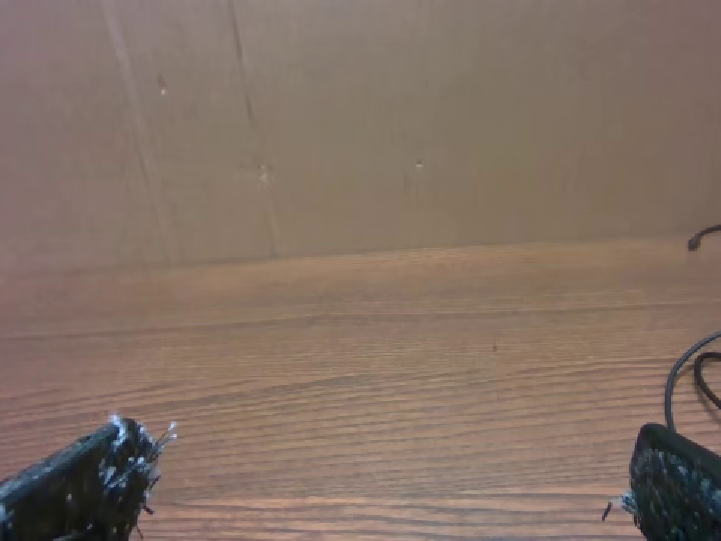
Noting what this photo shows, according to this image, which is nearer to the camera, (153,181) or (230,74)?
(230,74)

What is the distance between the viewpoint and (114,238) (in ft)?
2.19

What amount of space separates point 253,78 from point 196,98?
0.07 metres

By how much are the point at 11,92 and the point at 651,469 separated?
0.73 metres

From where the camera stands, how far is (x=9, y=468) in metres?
0.36

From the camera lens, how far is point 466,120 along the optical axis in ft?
1.84

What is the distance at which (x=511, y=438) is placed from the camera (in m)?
0.33

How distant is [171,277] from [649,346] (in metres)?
0.55

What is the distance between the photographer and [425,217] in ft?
2.02

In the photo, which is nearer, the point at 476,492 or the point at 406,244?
the point at 476,492

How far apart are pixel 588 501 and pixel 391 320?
0.25 metres

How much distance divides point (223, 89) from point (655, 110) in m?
0.50

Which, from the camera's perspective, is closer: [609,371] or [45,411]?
[609,371]

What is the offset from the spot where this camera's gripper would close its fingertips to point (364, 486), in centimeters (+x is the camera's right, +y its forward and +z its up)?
(-0.4, 21.4, -10.2)

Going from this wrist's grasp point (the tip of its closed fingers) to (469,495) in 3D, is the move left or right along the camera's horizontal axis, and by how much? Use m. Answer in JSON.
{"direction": "right", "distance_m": 0.059}

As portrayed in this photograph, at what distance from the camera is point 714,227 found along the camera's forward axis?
58.5cm

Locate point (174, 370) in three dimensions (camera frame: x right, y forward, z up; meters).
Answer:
(-0.166, 0.451, -0.090)

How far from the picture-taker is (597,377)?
371 millimetres

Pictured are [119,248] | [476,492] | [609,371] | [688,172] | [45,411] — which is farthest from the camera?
[119,248]

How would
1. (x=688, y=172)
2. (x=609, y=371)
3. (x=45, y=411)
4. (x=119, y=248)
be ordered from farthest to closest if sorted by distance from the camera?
(x=119, y=248)
(x=688, y=172)
(x=45, y=411)
(x=609, y=371)

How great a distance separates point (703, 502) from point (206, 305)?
1.755ft

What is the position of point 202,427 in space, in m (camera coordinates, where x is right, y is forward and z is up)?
(-0.119, 0.378, -0.119)

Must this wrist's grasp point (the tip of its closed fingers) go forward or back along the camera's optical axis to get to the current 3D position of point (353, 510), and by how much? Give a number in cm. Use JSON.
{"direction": "forward", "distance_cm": 19.9}

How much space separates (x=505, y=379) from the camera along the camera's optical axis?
0.38 m

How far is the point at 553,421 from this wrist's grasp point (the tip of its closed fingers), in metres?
0.28

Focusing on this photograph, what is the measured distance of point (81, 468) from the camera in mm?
78

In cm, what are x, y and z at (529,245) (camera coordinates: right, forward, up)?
(21.6, 60.8, 3.2)
